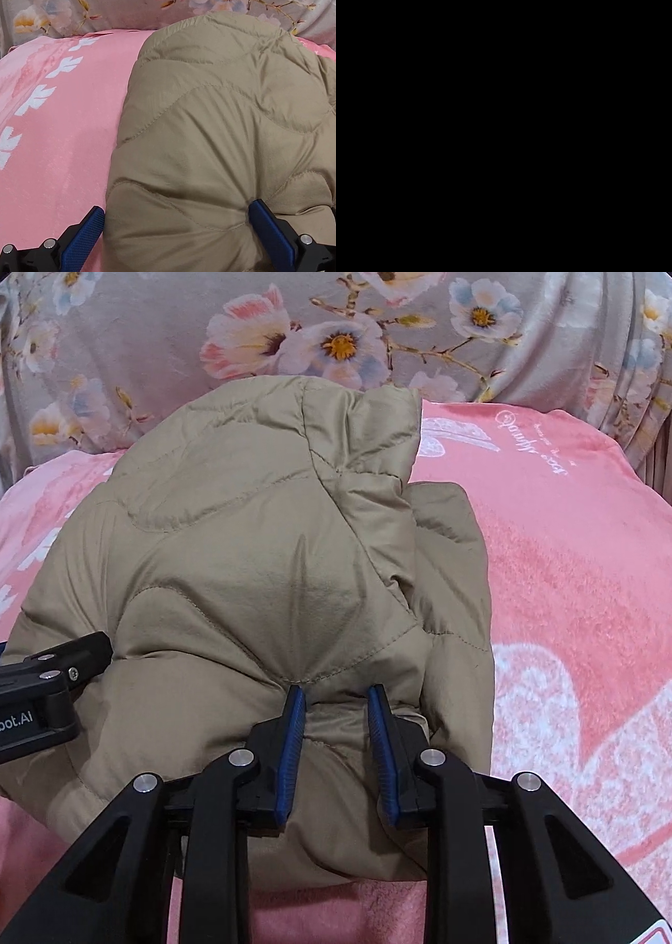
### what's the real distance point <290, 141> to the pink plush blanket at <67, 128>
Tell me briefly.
From point <290, 141> to the pink plush blanket at <67, 128> it is 0.276 metres.

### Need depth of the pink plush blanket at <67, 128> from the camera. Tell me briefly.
Looking through the camera, the pink plush blanket at <67, 128> is about 0.237 metres away.

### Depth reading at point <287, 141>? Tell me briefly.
The distance between the lens and point <287, 141> is 0.097 metres.

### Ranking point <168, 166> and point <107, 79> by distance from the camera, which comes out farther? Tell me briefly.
Given point <168, 166> and point <107, 79>, the farther one from the lens is point <107, 79>.

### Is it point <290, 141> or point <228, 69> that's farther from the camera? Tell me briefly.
Comparing how far point <290, 141> and point <228, 69> are from the camera, the farther is point <228, 69>.

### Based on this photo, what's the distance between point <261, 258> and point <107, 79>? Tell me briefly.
The actual distance between point <261, 258> and point <107, 79> is close to 0.368 metres.

